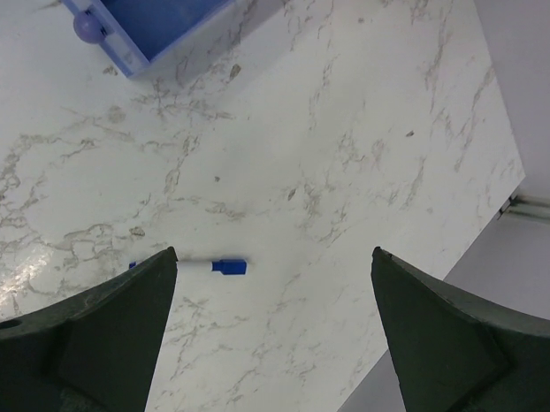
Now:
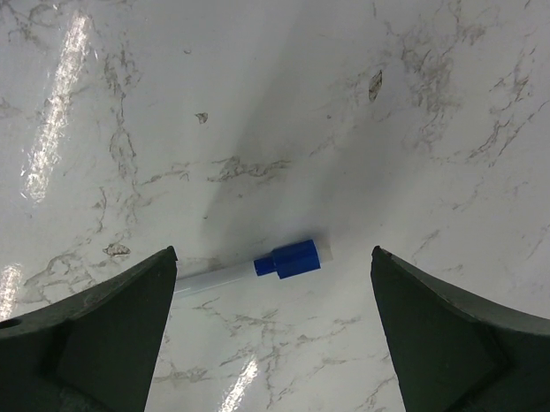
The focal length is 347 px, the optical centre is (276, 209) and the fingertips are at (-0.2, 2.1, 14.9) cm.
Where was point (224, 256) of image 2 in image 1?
[194, 255]
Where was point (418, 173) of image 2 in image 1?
[298, 240]
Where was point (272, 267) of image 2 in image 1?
[221, 267]
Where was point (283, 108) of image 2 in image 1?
[253, 189]
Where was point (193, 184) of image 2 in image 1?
[197, 209]
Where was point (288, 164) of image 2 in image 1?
[246, 216]
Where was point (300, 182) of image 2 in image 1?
[247, 226]
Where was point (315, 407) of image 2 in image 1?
[201, 385]
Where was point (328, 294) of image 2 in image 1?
[239, 297]
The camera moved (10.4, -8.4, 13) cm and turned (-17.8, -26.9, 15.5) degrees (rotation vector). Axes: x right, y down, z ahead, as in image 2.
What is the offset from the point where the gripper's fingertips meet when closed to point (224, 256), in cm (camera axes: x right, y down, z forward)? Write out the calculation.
Match in image 1: (194, 255)
Lens distortion: small
With the camera's turn undone = (194, 255) rotated by (17.8, 26.9, -15.5) degrees = (360, 143)
Shift in x = 360 − 224 = 136 px
Pixels from centre = 360 − 276 = 84 px
Depth = (focal length × move right − pixels from centre × move ahead) / shift = (347 × 10.4 − 84 × 13) / 136 = (3608.8 − 1092) / 136 = 2516.8 / 136 = 18.5 cm
Right of the camera = (x − centre x) × depth / focal length = (224 − 276) × 18.5 / 347 = -2.8 cm
Down from the camera = (y − centre y) × depth / focal length = (256 − 209) × 18.5 / 347 = 2.5 cm
Offset = (right, down, depth) − fingertips = (-2.8, 2.5, 18.5) − (-0.2, 2.1, 14.9) = (-2.6, 0.4, 3.6) cm
If I closed now, would that point be between the fingertips? no
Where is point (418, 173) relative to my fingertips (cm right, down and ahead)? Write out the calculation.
Match in image 1: (298, 240)
Lens distortion: small
With the camera's turn undone = (298, 240) rotated by (17.8, 26.9, -15.5) degrees = (476, 92)
Shift in y = 92 − 173 = -81 px
Pixels from centre = 92 − 209 = -117 px
Depth = (focal length × move down − pixels from centre × move ahead) / shift = (347 × (-8.4) − (-117) × 13) / (-81) = (-2914.8 − (-1521)) / (-81) = -1393.8 / (-81) = 17.2 cm
Right of the camera = (x − centre x) × depth / focal length = (418 − 276) × 17.2 / 347 = 7.0 cm
Down from the camera = (y − centre y) × depth / focal length = (173 − 209) × 17.2 / 347 = -1.8 cm
Offset = (right, down, depth) − fingertips = (7.0, -1.8, 17.2) − (-0.2, 2.1, 14.9) = (7.2, -3.9, 2.3) cm
If I closed now, would that point be between the fingertips? no
